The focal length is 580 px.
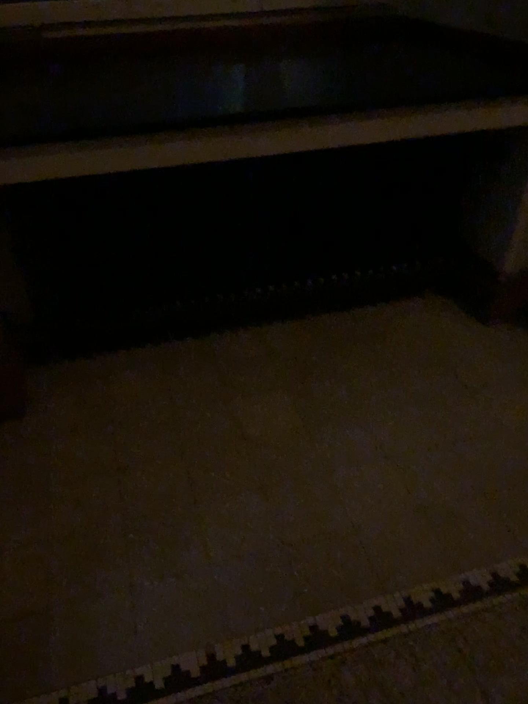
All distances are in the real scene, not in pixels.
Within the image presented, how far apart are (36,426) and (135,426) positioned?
33 centimetres

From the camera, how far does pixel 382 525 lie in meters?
1.60

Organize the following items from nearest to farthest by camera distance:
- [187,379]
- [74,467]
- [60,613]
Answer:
[60,613] < [74,467] < [187,379]

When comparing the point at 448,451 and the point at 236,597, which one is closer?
the point at 236,597

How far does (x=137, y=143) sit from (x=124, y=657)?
50.8 inches

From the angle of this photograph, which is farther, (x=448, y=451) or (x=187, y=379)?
(x=187, y=379)

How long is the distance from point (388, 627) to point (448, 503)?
42 cm

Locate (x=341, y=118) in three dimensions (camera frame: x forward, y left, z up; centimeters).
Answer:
(177, -24, 69)

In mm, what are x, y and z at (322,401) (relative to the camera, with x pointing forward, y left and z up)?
(2000, -203, -196)

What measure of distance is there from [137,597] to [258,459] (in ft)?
1.76

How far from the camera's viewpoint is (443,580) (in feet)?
4.80

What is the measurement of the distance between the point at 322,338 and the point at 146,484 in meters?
0.93

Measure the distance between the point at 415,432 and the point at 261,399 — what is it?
53 cm

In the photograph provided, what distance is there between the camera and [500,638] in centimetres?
135

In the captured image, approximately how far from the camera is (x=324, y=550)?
1538 mm

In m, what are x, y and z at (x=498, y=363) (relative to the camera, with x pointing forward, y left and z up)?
(2.17, -0.88, -0.07)

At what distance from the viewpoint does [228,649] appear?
4.35 ft

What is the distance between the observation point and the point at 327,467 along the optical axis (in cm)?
176

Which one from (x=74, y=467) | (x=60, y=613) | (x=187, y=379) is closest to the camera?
(x=60, y=613)

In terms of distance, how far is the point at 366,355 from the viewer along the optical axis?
2209 millimetres

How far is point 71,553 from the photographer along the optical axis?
154 centimetres

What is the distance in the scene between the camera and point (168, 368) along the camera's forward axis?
2.16 m
